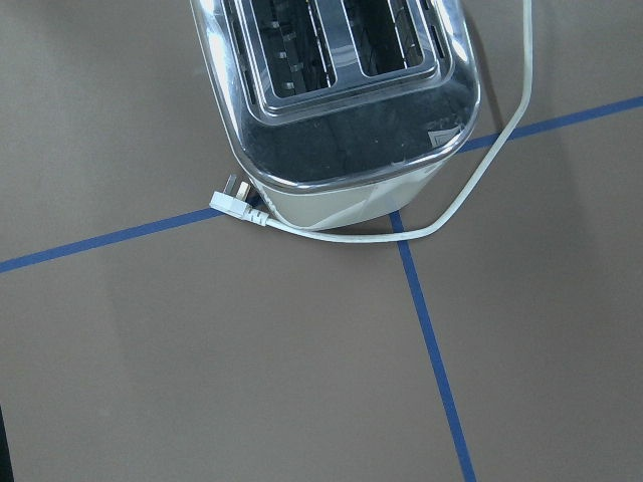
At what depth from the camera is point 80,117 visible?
45.8cm

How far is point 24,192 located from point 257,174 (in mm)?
311

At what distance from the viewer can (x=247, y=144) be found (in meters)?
0.264

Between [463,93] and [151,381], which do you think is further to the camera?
[151,381]

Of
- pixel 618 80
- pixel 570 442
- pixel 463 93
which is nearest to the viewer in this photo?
pixel 463 93

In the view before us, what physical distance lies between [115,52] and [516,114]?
1.309 feet

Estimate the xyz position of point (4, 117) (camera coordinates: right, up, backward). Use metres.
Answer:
(-0.314, 0.124, -0.459)

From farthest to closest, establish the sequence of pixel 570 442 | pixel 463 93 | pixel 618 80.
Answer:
1. pixel 618 80
2. pixel 570 442
3. pixel 463 93

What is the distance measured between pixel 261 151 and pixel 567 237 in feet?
1.057

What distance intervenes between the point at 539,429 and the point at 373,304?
186 mm

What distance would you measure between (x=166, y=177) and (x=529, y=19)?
1.278ft

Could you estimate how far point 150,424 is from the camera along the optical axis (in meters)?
0.424

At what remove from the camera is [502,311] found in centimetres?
43.3

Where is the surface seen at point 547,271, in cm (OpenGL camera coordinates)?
(21.1, -2.7, -43.6)

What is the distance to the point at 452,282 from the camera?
0.436 meters

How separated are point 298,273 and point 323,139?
197mm

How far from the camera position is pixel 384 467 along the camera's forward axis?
16.43 inches

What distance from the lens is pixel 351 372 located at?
42.8 cm

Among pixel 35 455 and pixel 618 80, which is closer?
pixel 35 455

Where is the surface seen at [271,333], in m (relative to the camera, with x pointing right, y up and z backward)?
(-0.046, -0.084, -0.432)

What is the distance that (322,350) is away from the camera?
0.430 metres

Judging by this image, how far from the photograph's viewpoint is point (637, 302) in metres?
0.432

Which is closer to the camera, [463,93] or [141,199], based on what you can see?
[463,93]
